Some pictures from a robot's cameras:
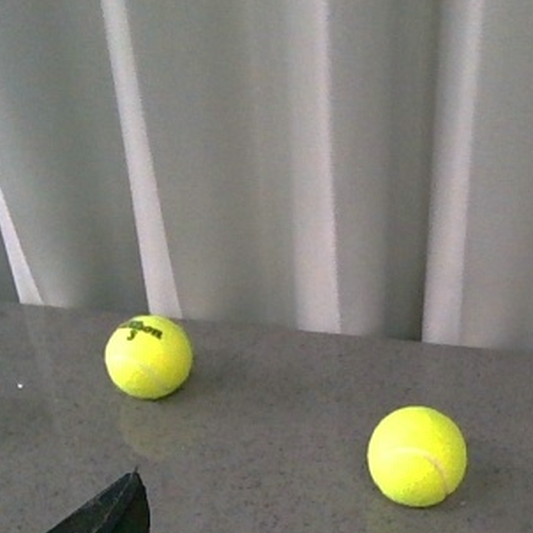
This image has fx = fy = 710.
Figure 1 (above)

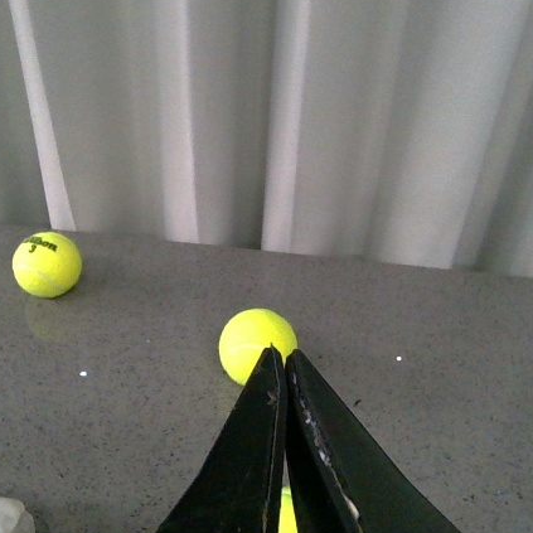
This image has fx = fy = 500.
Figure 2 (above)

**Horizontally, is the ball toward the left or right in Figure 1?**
right

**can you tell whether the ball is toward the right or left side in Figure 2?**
left

